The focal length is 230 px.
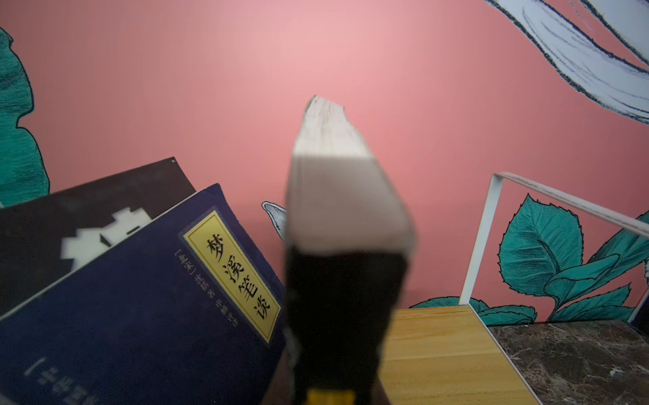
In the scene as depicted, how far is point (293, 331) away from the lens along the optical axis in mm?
92

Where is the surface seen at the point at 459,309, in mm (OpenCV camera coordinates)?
(162, 110, 265)

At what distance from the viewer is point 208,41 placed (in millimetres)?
312

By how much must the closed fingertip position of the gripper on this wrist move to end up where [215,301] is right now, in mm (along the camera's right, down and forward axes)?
(-62, 0, 37)

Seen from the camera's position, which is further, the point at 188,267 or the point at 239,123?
the point at 239,123

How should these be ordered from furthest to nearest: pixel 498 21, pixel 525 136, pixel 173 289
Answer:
pixel 525 136 → pixel 498 21 → pixel 173 289

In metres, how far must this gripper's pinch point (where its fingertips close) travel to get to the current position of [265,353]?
0.077

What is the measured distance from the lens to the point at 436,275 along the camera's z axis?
45.5 cm

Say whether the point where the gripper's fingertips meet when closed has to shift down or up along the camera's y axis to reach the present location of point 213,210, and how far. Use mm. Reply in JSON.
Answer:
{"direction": "up", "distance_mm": 49}

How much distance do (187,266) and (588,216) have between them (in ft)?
2.019

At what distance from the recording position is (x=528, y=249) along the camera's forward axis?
430 mm

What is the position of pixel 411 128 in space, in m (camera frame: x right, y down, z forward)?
(0.142, -0.116, 0.356)

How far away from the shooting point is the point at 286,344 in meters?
0.168

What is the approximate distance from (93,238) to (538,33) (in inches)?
20.14

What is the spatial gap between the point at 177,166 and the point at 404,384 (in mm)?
256

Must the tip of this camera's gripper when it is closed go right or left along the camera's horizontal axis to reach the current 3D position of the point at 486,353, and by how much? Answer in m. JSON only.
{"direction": "right", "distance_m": 0.160}

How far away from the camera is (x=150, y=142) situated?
1.177 ft

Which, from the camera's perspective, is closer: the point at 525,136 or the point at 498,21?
the point at 498,21

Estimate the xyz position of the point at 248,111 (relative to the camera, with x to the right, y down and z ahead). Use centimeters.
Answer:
(-11.1, -13.7, 34.5)

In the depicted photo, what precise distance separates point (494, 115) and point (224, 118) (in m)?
0.415

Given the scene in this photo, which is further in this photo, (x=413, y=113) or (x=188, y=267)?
(x=413, y=113)

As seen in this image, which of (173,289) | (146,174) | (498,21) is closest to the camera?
(173,289)

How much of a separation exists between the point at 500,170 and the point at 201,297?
0.457 m

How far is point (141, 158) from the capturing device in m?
0.367

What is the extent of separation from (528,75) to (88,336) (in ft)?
1.671

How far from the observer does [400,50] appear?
319 millimetres

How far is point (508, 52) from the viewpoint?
12.55 inches
